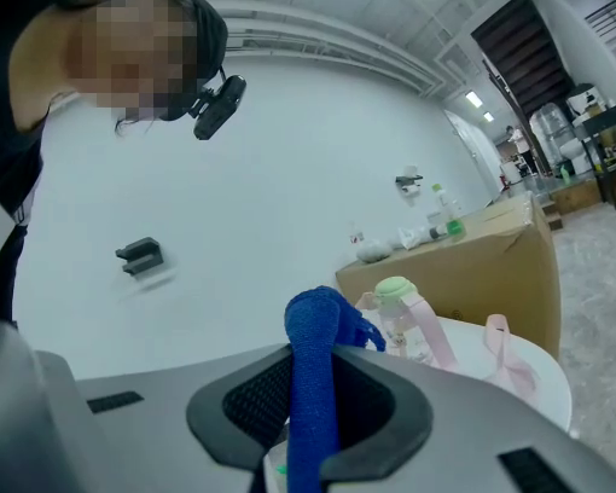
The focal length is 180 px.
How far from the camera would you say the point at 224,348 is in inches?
26.92

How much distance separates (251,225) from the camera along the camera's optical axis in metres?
0.87

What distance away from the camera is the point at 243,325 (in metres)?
0.74

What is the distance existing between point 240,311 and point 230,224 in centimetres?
40.6

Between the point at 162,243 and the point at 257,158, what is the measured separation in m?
0.66

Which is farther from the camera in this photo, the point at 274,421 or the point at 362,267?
the point at 362,267

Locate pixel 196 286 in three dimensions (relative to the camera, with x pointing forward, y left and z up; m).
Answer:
(0.716, 0.487, -0.171)

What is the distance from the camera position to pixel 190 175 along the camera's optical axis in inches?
32.70

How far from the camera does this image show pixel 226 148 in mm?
935

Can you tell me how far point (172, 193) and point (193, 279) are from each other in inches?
17.49

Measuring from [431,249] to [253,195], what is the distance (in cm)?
82.7

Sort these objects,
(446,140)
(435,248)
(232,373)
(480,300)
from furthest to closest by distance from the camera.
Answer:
(446,140) → (435,248) → (480,300) → (232,373)

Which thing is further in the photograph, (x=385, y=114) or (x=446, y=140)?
(x=446, y=140)

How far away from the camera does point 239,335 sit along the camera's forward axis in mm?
721

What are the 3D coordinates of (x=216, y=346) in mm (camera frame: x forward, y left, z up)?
(676, 395, -422)

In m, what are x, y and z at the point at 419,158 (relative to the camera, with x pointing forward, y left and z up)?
(1.616, -1.144, 0.922)

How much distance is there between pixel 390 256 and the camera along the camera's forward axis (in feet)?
2.24

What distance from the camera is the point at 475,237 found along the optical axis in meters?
0.33

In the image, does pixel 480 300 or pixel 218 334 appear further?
pixel 218 334

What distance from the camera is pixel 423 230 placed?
0.65 metres

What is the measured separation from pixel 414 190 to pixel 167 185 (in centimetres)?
165.4

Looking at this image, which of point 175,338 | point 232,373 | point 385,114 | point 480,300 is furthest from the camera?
point 385,114

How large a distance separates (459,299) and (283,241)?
752mm
